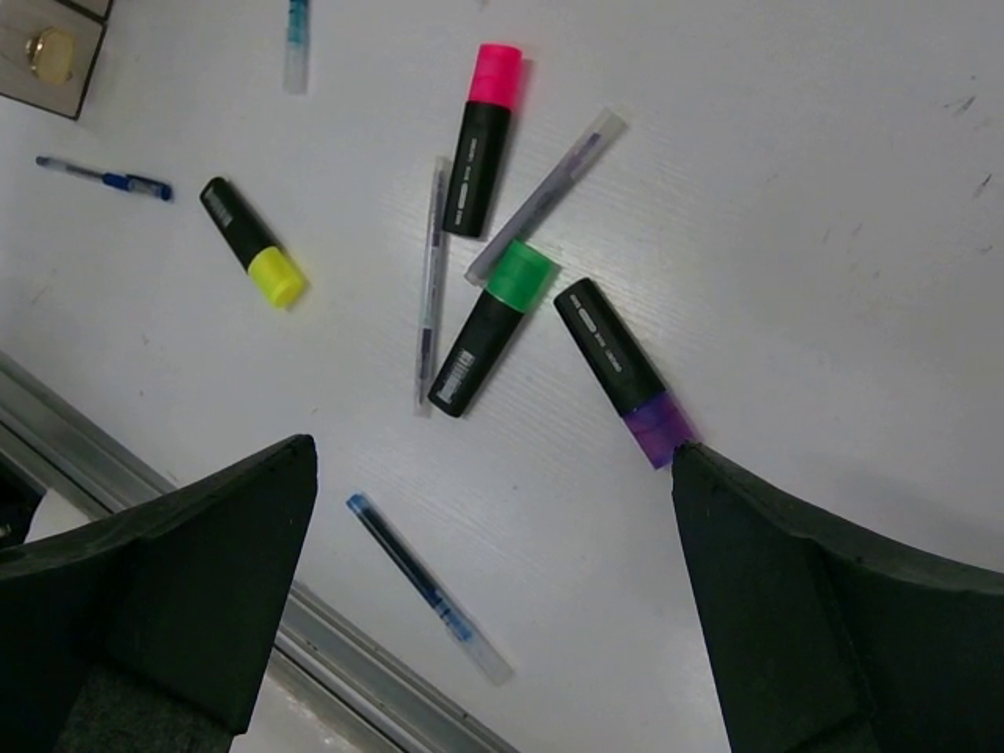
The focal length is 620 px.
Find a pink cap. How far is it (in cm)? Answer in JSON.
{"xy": [499, 61], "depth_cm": 33.5}
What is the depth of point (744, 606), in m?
0.101
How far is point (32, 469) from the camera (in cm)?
50.4
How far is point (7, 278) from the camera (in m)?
0.516
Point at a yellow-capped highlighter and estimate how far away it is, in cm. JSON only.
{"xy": [256, 250], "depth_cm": 39.9}
